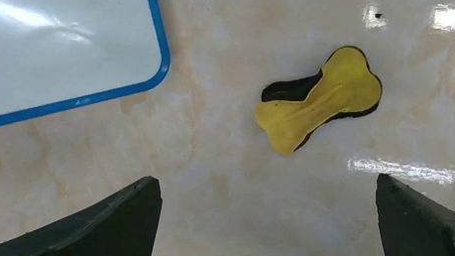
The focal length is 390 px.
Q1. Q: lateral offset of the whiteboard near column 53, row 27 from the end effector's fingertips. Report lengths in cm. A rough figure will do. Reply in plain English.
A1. From here, 12 centimeters to the left.

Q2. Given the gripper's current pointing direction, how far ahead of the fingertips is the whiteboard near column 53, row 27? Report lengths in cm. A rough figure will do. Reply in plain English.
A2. Estimated 10 centimeters.

